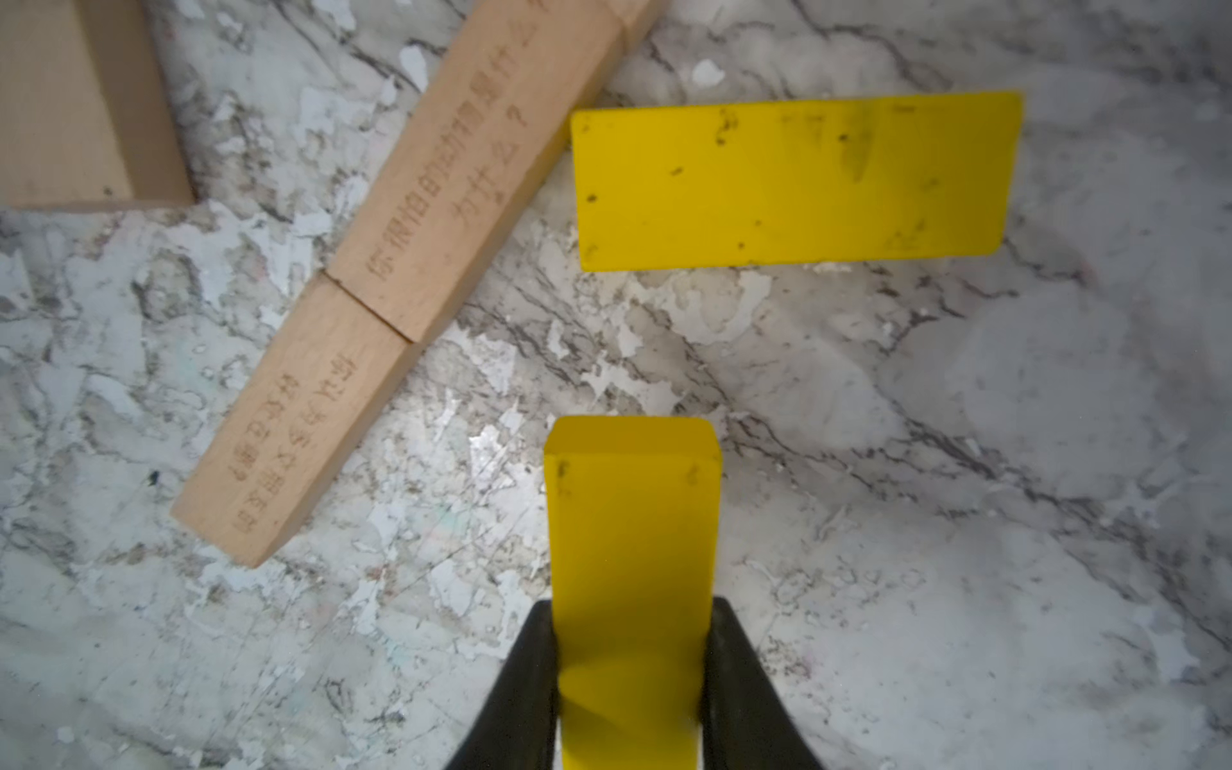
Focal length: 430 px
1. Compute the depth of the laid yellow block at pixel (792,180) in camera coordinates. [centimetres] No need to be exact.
9 centimetres or so.
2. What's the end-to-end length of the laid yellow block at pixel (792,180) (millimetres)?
Probably 91 millimetres.
